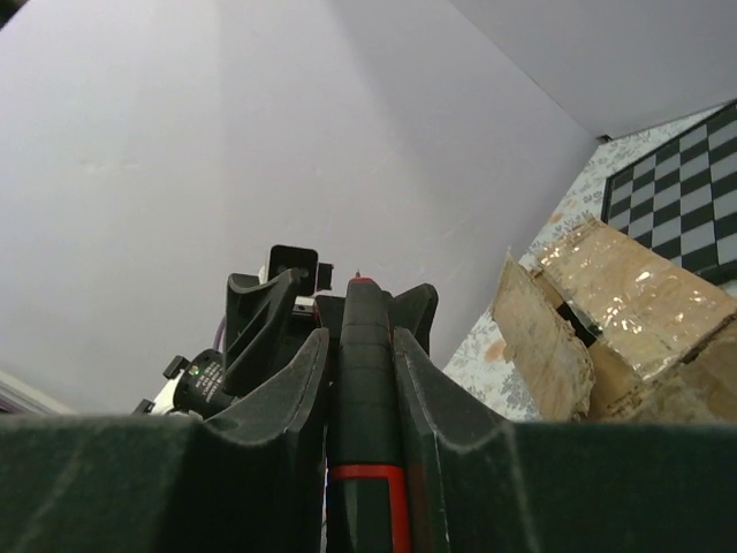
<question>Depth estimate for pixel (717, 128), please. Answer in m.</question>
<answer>approximately 0.597 m</answer>
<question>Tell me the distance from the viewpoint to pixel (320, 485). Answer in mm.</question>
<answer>approximately 106 mm</answer>
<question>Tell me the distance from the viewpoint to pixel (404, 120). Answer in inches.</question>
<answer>approximately 34.0 in</answer>
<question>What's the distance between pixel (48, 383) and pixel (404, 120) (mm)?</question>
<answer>approximately 782 mm</answer>
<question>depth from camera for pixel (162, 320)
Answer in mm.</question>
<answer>approximately 788 mm</answer>
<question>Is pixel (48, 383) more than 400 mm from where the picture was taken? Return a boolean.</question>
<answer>true</answer>
